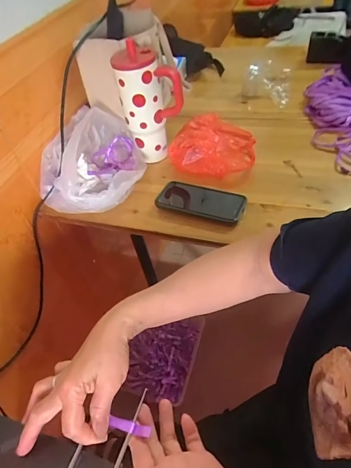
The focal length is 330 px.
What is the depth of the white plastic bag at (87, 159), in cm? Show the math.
Edge pixels: (93, 107), (92, 213)
True size ≈ 22.3 cm
Size in pixels = √((93 − 92)² + (213 − 107)²) = 106 px
Depth = focal length × true size / size in pixels = 330 × 22.3 / 106 = 69.4 cm
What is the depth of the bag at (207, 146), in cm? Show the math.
Edge pixels: (169, 146), (254, 145)
True size ≈ 18.6 cm
Size in pixels = √((254 − 169)² + (146 − 145)²) = 85 px
Depth = focal length × true size / size in pixels = 330 × 18.6 / 85 = 72.2 cm
